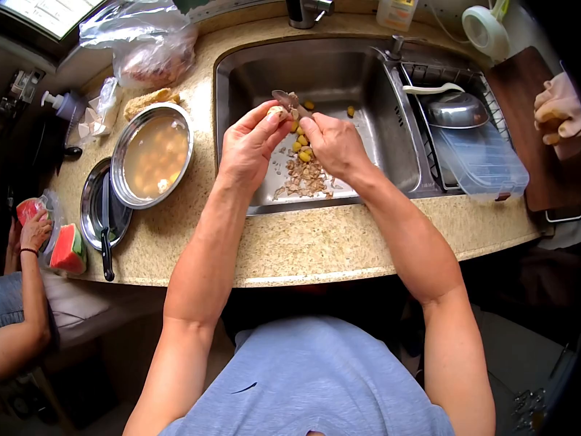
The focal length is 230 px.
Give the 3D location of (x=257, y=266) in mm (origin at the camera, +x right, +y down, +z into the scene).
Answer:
(-51, 76, 346)

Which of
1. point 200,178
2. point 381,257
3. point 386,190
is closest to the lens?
point 386,190

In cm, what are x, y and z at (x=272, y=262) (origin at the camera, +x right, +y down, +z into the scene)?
(-2.8, 6.9, 34.4)

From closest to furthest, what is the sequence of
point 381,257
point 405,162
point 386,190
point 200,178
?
point 386,190 → point 381,257 → point 200,178 → point 405,162

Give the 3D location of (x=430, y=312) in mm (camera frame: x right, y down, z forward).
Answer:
(205, 129, 254)

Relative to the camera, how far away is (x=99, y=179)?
1.287 feet

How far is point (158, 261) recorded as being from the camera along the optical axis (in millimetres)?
361

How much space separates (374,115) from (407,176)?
8.35 inches

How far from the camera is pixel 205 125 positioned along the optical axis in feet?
1.215

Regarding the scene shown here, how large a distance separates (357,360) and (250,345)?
194 millimetres

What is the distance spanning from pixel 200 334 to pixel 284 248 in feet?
0.601

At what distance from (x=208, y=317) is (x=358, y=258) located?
24.3 centimetres

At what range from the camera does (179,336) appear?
0.792 ft

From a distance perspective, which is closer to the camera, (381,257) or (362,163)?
(362,163)

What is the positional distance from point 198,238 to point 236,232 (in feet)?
0.183

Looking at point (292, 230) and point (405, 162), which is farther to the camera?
point (405, 162)

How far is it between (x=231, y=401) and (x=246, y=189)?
27.5 centimetres

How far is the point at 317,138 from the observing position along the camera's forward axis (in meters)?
0.303

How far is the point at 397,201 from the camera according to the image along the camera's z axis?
275 millimetres

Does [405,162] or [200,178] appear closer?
[200,178]

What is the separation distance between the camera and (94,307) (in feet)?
1.464

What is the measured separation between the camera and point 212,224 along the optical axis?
29.0 cm

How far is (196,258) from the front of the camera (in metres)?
0.283
